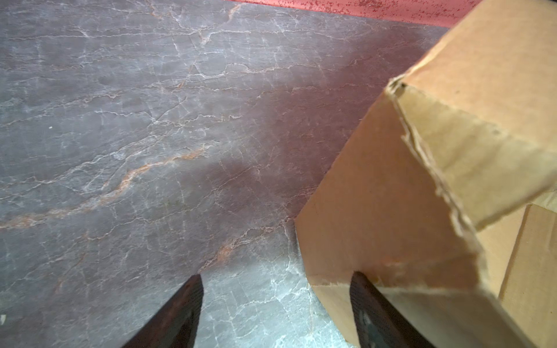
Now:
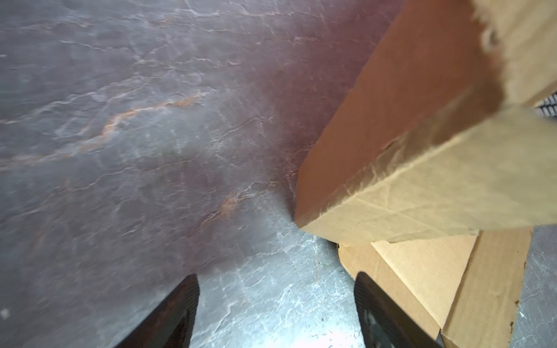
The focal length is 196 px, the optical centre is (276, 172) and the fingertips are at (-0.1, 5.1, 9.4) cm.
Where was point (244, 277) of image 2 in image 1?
[237, 326]
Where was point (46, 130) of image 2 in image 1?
[76, 187]
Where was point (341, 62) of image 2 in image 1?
[338, 107]
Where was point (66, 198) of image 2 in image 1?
[85, 247]
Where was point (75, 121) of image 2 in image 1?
[98, 178]
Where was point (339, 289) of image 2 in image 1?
[335, 342]
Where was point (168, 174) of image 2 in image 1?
[172, 222]
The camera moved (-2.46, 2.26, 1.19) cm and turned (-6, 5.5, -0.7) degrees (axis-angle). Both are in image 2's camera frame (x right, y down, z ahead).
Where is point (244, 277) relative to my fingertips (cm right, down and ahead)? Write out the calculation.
Same point in image 1: (237, 326)
Lens distortion: small
Corrected for the turn = (237, 326) rotated by (6, -5.5, 0.7) degrees = (219, 298)
Shift in x = 219 − 244 = -25 px
Pixels from centre = 219 − 276 = -57 px
Depth = (focal length × move right − pixels from centre × move ahead) ÷ shift = (196 × (-2.46) − (-57) × 1.19) ÷ (-25) = (-482.16 − (-67.83)) ÷ (-25) = -414.33 ÷ (-25) = 16.6 cm
Right of the camera ≈ -2.7 cm
Down from the camera ≈ 8.3 cm
Offset = (right, down, depth) − fingertips = (-2.7, 8.3, 16.6) − (-0.1, 5.1, 9.4) = (-2.6, 3.2, 7.2) cm
Between the fingers? no
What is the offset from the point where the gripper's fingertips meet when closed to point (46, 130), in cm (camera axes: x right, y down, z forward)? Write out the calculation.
Same point in image 1: (76, 187)
Lens distortion: small, but non-square pixels can throw off triangulation
Depth ≈ 14.8 cm
Right of the camera ≈ -17.4 cm
Down from the camera ≈ -3.0 cm
Offset = (right, down, depth) − fingertips = (-17.4, -3.0, 14.8) − (-0.1, 5.1, 9.4) = (-17.3, -8.1, 5.4) cm
Between the fingers? no
